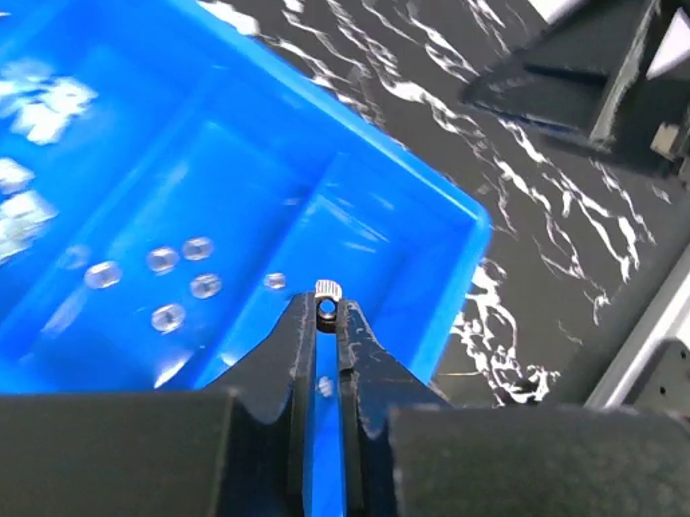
- What's the depth to the point at (169, 454)?
- About 39 millimetres
- What's the depth to the point at (102, 153)?
- About 300 millimetres
- What's the depth to the point at (225, 344)?
- About 299 millimetres
- What's the depth to the point at (580, 385)?
- About 390 millimetres
- What's the depth to the point at (290, 292)?
- About 320 millimetres
- What's the depth to the point at (74, 306)?
- About 275 millimetres
- how far away is the point at (665, 368) from the camera in this shot
- About 407 millimetres
- Give the 3D distance separating the point at (102, 153) and the point at (169, 454).
- About 300 millimetres
